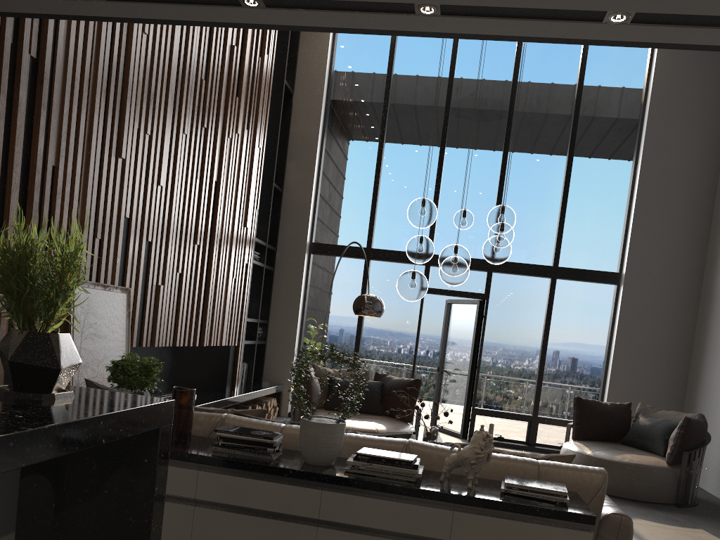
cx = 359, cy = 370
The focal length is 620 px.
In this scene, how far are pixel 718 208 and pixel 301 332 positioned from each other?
18.6 ft

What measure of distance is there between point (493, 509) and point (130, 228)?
3425 mm

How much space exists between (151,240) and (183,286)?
0.69 meters

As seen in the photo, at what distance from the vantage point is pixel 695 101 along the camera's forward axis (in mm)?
7813

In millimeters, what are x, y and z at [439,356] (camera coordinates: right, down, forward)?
(1208, -202, 9318)

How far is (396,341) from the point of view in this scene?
879 cm

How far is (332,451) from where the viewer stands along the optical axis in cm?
282

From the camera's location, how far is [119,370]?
9.80ft

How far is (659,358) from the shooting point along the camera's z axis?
802 centimetres

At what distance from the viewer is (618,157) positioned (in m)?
8.23

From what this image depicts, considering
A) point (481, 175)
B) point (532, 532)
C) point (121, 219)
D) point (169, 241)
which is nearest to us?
point (532, 532)

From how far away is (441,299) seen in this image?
2581 cm

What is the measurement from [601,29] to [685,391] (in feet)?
21.7

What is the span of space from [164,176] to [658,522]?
5.07 meters

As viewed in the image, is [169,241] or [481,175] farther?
[481,175]

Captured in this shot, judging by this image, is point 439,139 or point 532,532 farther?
point 439,139

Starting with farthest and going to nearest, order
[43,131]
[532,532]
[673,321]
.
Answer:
[673,321] → [43,131] → [532,532]

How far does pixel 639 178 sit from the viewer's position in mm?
7951

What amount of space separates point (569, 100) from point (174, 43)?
5.62 m

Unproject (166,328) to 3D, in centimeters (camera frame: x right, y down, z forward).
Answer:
(-168, -36, 537)

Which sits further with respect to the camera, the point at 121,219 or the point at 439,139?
the point at 439,139

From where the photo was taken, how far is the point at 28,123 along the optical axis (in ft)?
11.2

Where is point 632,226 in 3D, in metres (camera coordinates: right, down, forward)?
(3.54, -1.86, 7.99)
